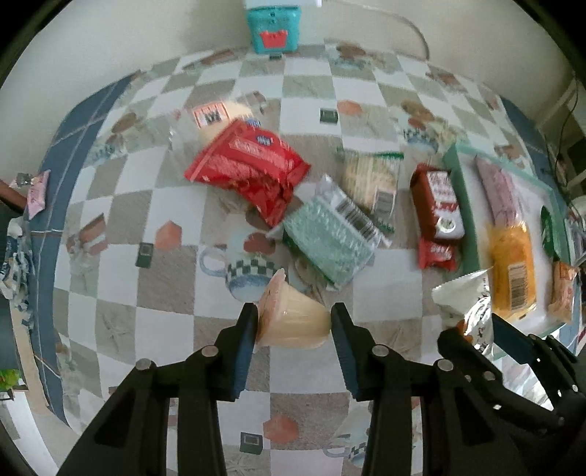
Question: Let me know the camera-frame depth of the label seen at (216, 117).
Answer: 17.1 centimeters

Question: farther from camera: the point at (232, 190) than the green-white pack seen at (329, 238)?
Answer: yes

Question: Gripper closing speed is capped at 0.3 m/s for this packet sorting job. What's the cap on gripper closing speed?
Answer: 0.3 m/s

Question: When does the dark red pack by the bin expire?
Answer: Can't tell its expiry date from the photo.

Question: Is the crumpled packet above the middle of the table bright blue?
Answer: No, that crumpled packet is red.

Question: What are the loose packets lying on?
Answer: A patterned, checked tablecloth

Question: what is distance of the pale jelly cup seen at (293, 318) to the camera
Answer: 10.1 centimeters

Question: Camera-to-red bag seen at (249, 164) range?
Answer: 16.1 centimeters

